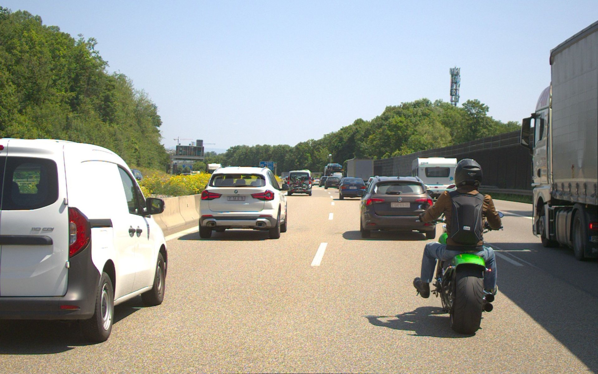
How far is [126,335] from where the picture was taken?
10.1 metres

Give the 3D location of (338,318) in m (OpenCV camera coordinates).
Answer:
(0.44, 1.43, 11.39)

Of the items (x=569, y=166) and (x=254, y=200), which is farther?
(x=254, y=200)

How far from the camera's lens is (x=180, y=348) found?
9.30 m

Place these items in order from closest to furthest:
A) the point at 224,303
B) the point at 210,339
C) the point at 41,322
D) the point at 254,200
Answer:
the point at 41,322 < the point at 210,339 < the point at 224,303 < the point at 254,200

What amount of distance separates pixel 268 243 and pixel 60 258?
15.5 metres

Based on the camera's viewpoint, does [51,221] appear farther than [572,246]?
No

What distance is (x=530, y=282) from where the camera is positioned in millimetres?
15419

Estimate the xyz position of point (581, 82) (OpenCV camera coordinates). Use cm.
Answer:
(517, -182, 1937)

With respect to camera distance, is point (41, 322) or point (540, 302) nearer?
point (41, 322)

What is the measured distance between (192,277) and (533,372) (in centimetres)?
804

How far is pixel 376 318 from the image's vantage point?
11420 millimetres

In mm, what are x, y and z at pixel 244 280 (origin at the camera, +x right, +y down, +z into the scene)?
(-753, 1386, 15298)

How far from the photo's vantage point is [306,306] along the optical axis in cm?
1237

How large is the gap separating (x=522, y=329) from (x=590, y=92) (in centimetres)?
900

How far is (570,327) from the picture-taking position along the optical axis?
10.8m

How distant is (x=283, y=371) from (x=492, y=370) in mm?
1656

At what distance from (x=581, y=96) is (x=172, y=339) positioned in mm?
11727

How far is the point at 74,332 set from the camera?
839cm

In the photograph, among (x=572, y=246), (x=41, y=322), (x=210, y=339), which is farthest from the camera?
(x=572, y=246)

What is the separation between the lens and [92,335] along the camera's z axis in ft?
29.0

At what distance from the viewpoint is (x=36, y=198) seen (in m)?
8.09

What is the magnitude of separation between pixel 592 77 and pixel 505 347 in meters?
10.0
